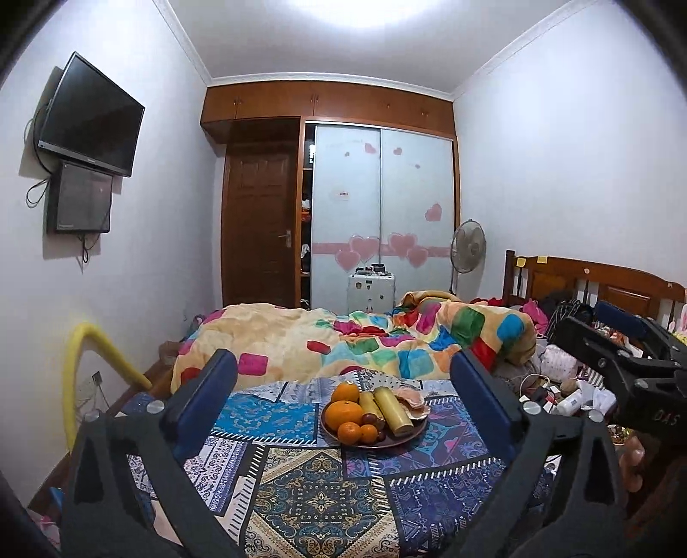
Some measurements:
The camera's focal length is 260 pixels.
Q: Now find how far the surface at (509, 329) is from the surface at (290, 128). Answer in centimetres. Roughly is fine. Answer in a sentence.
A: A string stretched from the surface at (290, 128) to the surface at (509, 329) would measure 251 cm.
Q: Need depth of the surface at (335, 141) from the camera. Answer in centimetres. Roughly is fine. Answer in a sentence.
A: In camera coordinates, the surface at (335, 141) has a depth of 220 cm.
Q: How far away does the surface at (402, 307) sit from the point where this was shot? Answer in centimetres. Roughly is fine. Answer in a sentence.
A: The distance from the camera to the surface at (402, 307) comes out to 144 cm.
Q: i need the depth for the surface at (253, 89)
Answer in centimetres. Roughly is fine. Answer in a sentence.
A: The z-distance from the camera to the surface at (253, 89) is 197 cm.
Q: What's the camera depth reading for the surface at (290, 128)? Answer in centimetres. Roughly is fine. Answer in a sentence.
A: The surface at (290, 128) appears at a camera distance of 229 cm.
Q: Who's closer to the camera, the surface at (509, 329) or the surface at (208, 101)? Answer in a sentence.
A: For the surface at (509, 329) versus the surface at (208, 101), closer to the camera is the surface at (509, 329).
